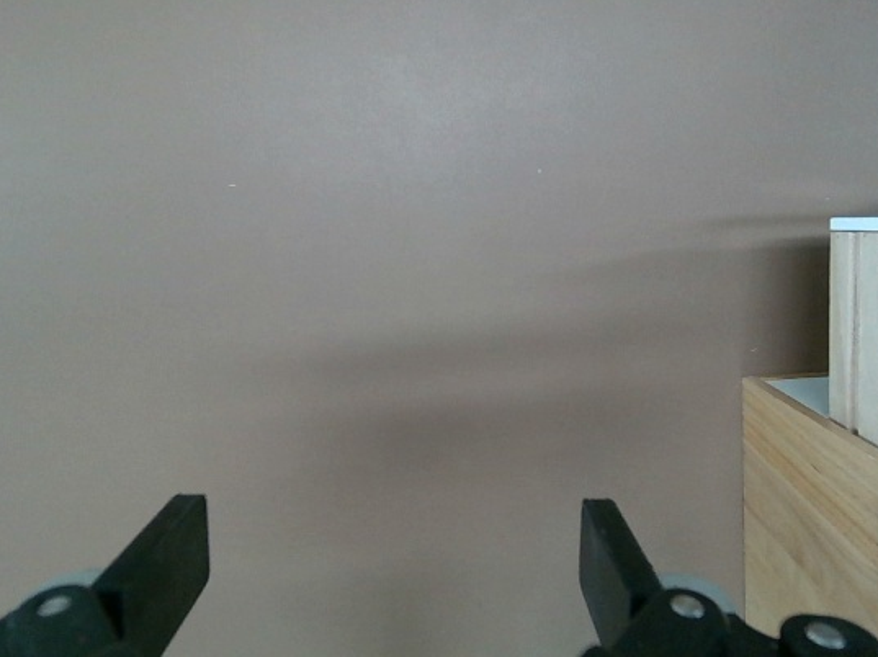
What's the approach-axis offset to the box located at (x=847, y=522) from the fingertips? ~9.8 inches.
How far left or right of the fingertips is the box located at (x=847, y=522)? Right: 11.3 inches.
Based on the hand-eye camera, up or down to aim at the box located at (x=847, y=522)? Down.
